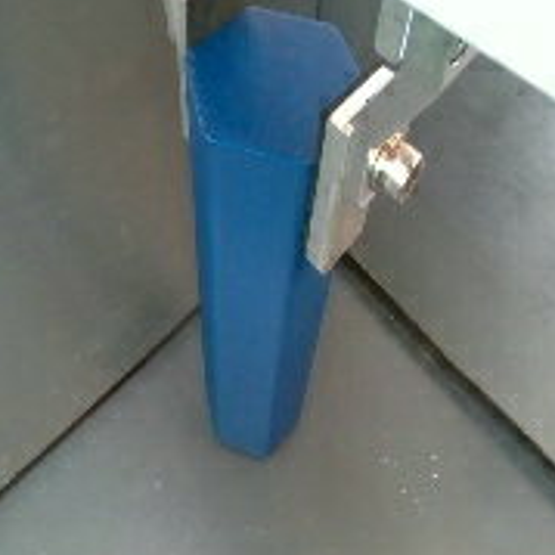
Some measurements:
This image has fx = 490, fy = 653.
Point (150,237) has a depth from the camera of 24.8 centimeters.
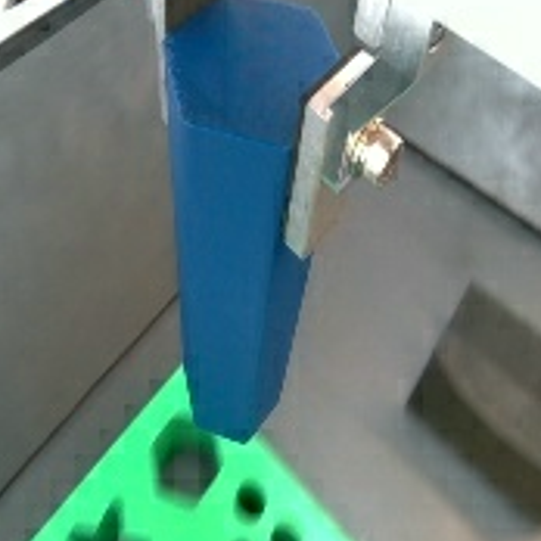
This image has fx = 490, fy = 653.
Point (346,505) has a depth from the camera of 40.1 centimeters.
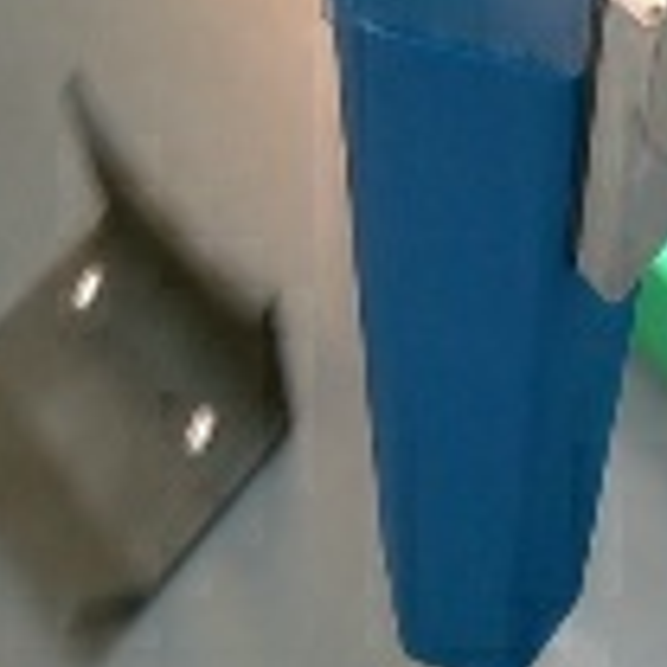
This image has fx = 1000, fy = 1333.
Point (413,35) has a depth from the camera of 11.4 centimeters.
